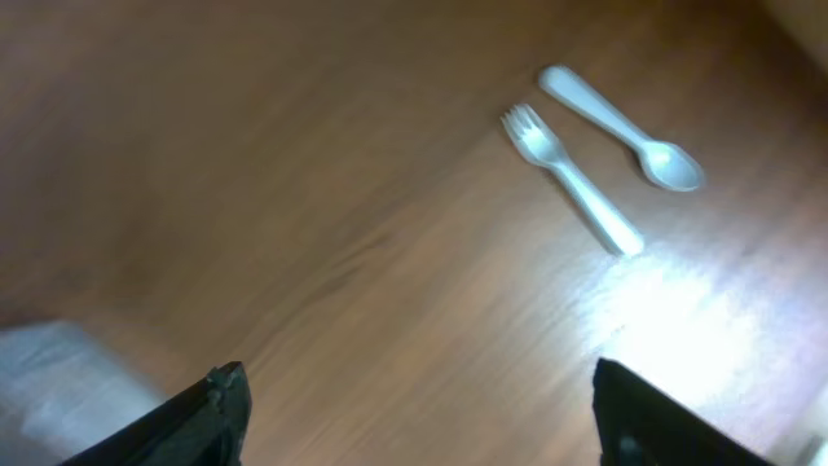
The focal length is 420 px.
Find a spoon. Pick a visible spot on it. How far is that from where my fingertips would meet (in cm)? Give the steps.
Where the fingertips would meet: pixel (409, 385), depth ≈ 9.5 cm
Spoon: pixel (674, 172), depth ≈ 35.5 cm
Forward = object depth - fingertip depth = 35.5 - 9.5 = 26.0 cm
Right of the fingertips ≈ 22.5 cm
Down from the fingertips ≈ -8.5 cm
Distance = √(forward² + right² + down²) = √(26.0² + 22.5² + (-8.5)²) = 35.4 cm
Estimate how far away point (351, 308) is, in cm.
33.9
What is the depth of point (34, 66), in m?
0.32
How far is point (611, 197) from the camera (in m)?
0.36
